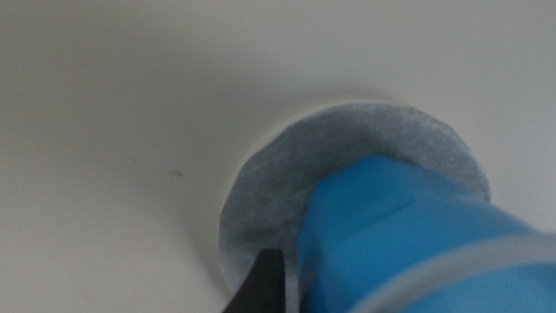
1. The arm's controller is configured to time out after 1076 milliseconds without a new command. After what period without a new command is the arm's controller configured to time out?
The controller is configured to time out after 1076 milliseconds.
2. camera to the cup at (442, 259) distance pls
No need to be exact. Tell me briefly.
It's 0.14 m away.
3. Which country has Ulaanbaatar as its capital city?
Mongolia
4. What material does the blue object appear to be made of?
The blue object appears to be made of plastic.
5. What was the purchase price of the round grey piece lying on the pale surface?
Cannot be determined from the photo
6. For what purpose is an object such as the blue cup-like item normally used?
Holding drinks
